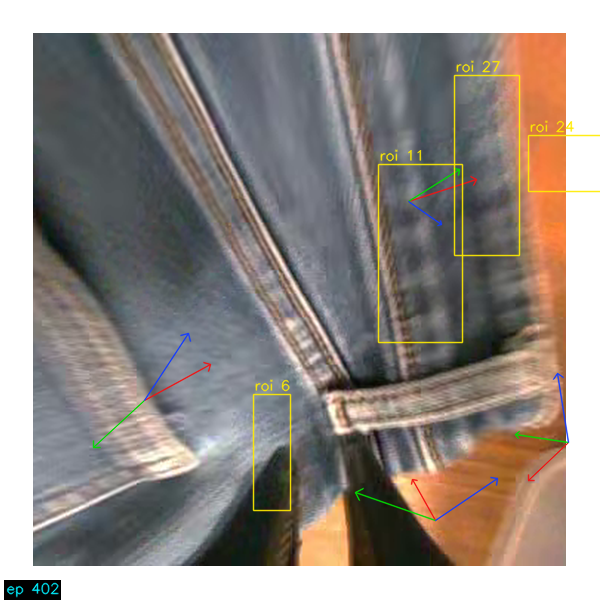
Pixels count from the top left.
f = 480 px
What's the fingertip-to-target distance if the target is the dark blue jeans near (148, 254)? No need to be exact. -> The gap between the jaw tips and the dark blue jeans near (148, 254) is about 96 millimeters.
